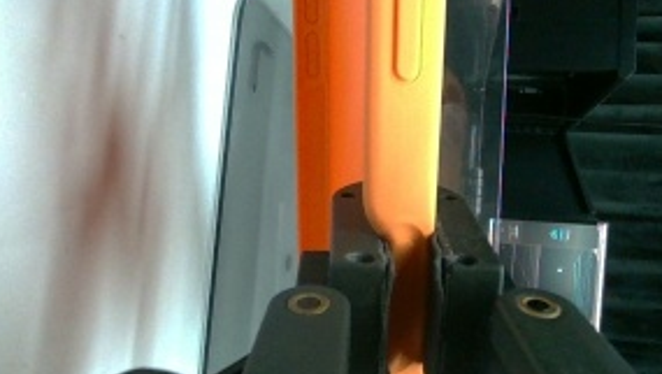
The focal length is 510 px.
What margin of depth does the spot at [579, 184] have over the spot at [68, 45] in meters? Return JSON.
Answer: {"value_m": 1.322}
